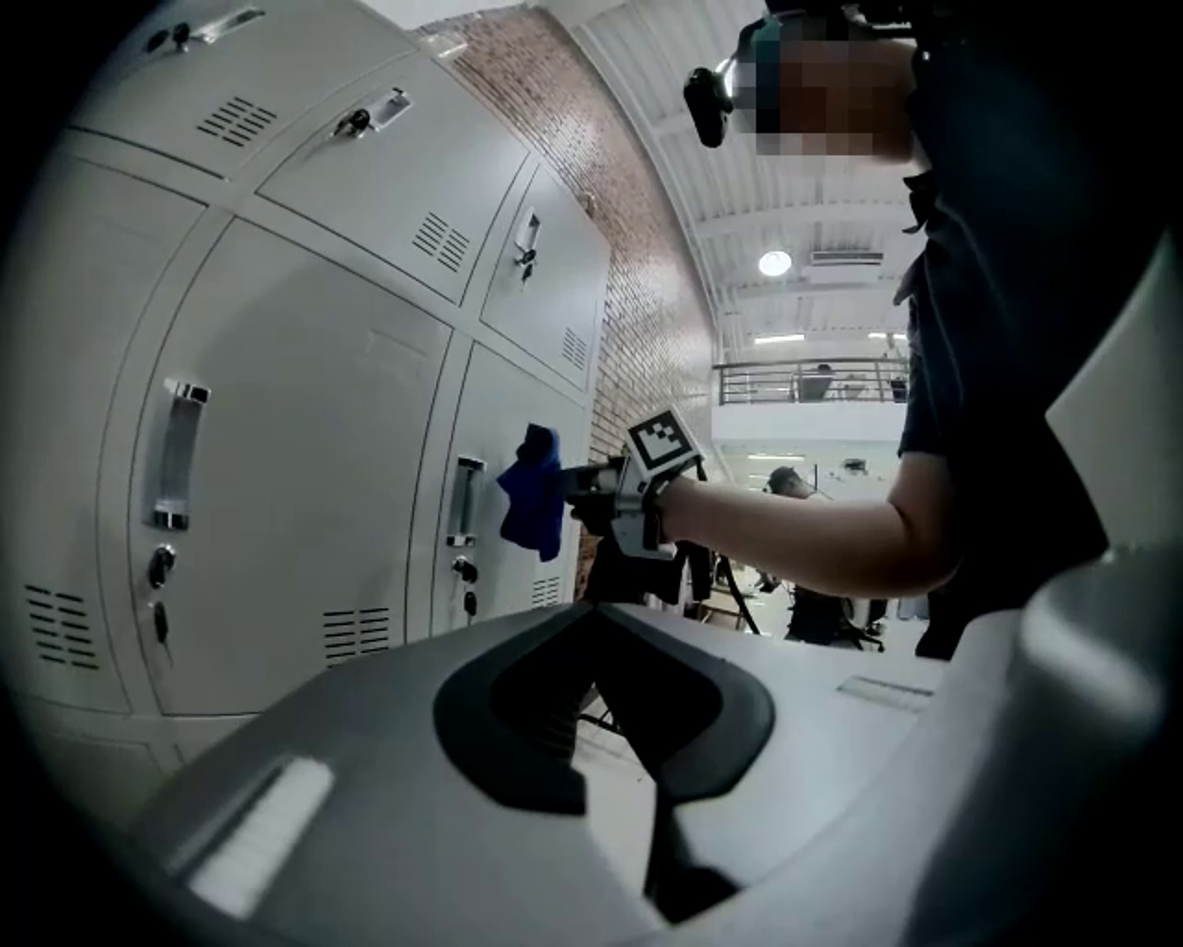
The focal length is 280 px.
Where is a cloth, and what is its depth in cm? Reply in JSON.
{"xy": [533, 491], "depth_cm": 32.1}
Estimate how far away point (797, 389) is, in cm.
391.8
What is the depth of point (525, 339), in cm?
39.6
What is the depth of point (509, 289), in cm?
36.0
